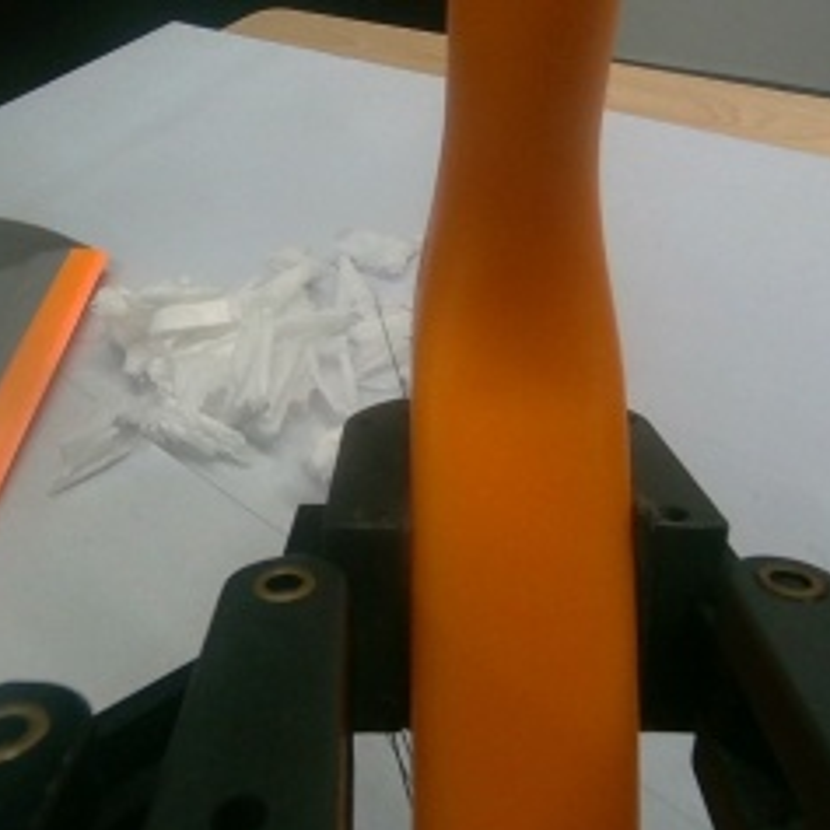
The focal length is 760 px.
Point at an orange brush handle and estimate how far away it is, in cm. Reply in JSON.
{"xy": [523, 569], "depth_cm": 7.5}
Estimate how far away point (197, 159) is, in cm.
44.1
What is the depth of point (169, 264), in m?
0.370
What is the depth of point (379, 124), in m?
0.440
